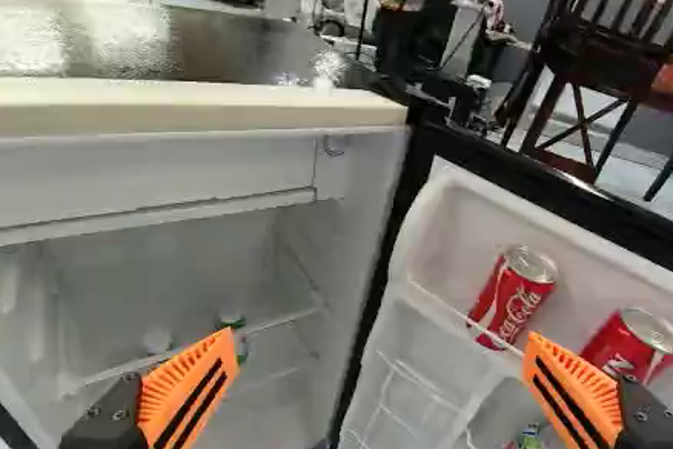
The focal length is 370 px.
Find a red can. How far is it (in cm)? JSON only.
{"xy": [520, 282], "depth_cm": 33.7}
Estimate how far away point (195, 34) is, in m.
0.433
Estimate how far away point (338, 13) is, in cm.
236.6
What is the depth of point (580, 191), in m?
0.333
